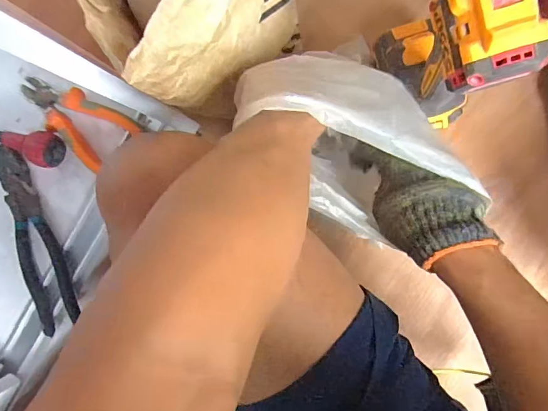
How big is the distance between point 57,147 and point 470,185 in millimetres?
448

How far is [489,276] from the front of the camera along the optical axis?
0.305m

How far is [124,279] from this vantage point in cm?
17.1

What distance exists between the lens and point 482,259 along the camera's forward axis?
0.315 m

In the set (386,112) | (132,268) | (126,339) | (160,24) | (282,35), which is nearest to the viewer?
(126,339)

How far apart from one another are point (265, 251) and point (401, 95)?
227mm

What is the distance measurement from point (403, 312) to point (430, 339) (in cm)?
4.6

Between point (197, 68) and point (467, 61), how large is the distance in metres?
0.204

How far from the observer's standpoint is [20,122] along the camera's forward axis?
501 millimetres

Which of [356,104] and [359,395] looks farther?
[356,104]

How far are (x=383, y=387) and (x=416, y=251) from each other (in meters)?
0.113

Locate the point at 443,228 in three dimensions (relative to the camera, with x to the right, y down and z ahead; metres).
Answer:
(0.137, 0.019, 0.323)

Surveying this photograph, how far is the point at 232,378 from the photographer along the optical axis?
0.175m

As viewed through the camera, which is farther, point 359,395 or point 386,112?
point 386,112

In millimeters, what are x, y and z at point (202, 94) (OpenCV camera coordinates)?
(-65, -99, 363)

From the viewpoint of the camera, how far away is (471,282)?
1.021ft

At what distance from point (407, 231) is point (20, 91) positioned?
0.478 m

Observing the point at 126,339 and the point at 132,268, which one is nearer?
the point at 126,339

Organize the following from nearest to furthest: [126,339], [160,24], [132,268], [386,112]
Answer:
[126,339] → [132,268] → [160,24] → [386,112]

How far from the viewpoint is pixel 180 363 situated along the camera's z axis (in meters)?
0.152

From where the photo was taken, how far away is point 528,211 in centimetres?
49.2

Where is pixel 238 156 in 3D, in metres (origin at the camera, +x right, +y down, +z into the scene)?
(-0.022, -0.029, 0.242)

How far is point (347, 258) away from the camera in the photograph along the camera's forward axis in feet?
1.681
